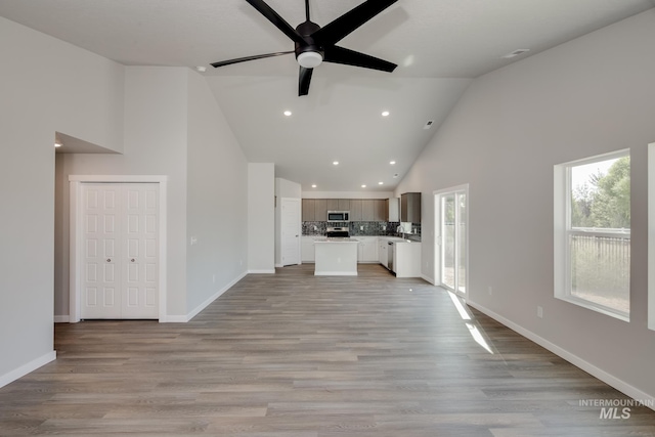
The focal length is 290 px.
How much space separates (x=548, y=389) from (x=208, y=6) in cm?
457

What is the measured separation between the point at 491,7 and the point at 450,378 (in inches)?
134

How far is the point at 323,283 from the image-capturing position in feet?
21.5

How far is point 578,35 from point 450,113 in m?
2.61

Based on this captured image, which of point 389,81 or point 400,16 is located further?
point 389,81

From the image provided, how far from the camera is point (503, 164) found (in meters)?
4.05

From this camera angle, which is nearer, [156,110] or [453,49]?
[453,49]

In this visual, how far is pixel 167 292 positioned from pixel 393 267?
5307 millimetres

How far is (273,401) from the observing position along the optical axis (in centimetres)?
233

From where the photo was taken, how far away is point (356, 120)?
19.0 ft

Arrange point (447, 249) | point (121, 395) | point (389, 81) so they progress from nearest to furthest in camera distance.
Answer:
point (121, 395) → point (389, 81) → point (447, 249)

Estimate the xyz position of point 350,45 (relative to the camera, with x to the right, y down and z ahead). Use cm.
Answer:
(27, -205, 341)

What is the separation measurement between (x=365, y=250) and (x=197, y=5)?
8179mm

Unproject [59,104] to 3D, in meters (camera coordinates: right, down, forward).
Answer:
(-2.96, -1.25, 3.18)

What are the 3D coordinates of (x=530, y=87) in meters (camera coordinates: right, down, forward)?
(2.49, -1.61, 3.53)

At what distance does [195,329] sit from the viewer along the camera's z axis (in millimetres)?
3881

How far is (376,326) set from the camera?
12.9ft

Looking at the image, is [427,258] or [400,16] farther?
[427,258]

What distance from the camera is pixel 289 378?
2666 mm

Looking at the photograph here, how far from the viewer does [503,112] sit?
4.01 metres

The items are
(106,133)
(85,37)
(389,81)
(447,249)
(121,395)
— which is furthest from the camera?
(447,249)

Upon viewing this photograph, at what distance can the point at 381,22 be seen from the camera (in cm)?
292

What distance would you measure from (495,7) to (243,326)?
4526 mm
